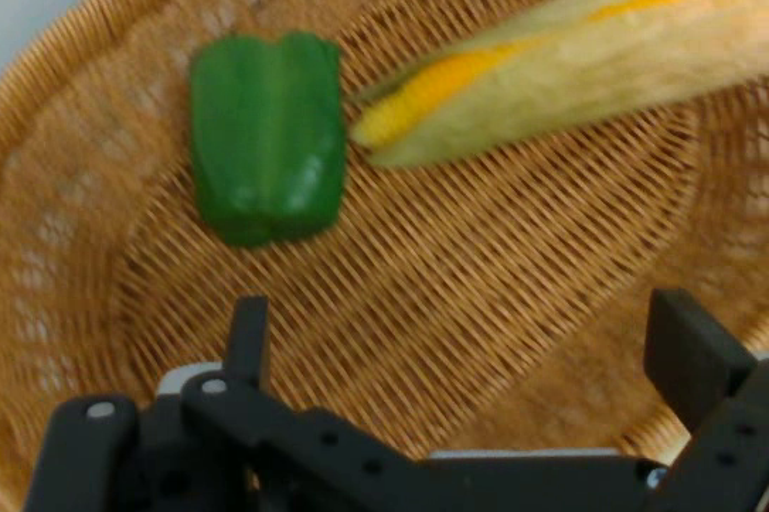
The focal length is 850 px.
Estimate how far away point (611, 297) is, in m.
0.345
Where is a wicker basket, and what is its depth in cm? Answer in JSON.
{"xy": [34, 222], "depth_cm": 34.5}
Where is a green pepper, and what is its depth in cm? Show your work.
Position in the image: (266, 139)
Endpoints: (263, 40), (273, 242)
Size in pixels = √((273 - 263)² + (242 - 40)²) = 202 px
Actual size ≈ 7.9 cm
Distance = focal length · actual size / size in pixels = 850 · 7.9 / 202 = 33.2 cm
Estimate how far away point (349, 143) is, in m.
0.375
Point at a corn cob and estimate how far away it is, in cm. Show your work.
Position in the image: (571, 67)
Endpoints: (549, 0), (587, 121)
Size in pixels = √((587 - 549)² + (121 - 0)²) = 127 px
Actual size ≈ 4.8 cm
Distance = focal length · actual size / size in pixels = 850 · 4.8 / 127 = 32.1 cm
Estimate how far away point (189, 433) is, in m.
0.132
